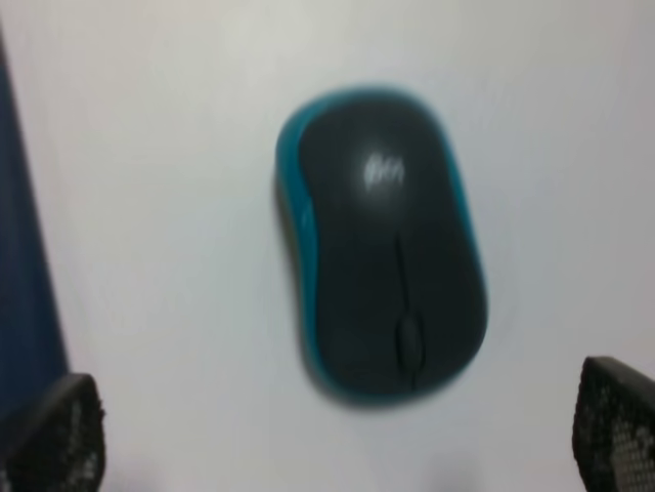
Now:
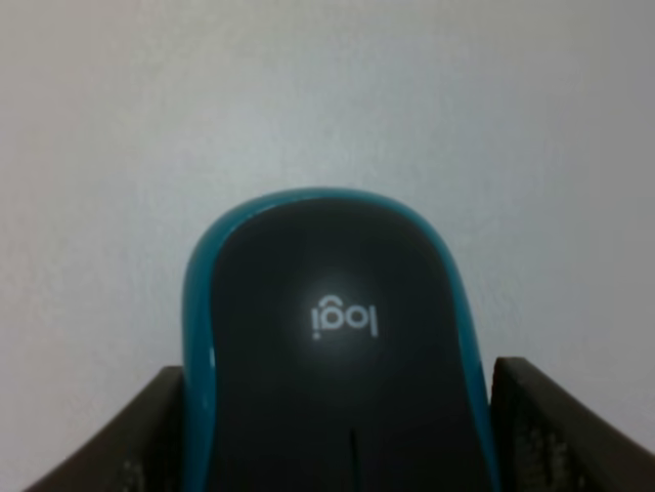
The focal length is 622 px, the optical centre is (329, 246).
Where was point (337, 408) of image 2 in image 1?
[379, 234]
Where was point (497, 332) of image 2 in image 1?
[483, 203]
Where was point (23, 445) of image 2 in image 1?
[182, 251]
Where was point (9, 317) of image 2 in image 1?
[169, 173]
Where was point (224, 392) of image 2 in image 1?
[315, 221]
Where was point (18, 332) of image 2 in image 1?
[175, 183]
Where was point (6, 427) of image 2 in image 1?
[171, 240]
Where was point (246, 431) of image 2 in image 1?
[327, 243]
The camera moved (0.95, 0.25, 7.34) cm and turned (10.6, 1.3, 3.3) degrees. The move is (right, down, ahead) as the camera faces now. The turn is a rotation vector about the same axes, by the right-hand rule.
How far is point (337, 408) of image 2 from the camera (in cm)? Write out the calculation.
In image 1: (379, 234)
Lens distortion: small
Without the rotation = (379, 234) rotated by (-10.6, -1.3, -3.3) degrees = (368, 347)
Disparity in y = 347 - 408 = -61 px
Pixels from centre = 347 - 246 = 101 px
Depth = (focal length · move down - pixels from centre · move ahead) / disparity = (622 · 0.25 - 101 · 7.34) / (-61) = (155.5 - 741.34) / (-61) = -585.84 / (-61) = 9.6 cm
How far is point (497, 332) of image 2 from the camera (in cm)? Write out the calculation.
In image 1: (483, 203)
Lens distortion: small
Without the rotation = (483, 203) rotated by (-10.6, -1.3, -3.3) degrees = (469, 310)
Disparity in x = 469 - 497 = -28 px
Pixels from centre = 469 - 329 = 140 px
Depth = (focal length · move right - pixels from centre · move ahead) / disparity = (622 · 0.95 - 140 · 7.34) / (-28) = (590.9 - 1027.6) / (-28) = -436.7 / (-28) = 15.6 cm
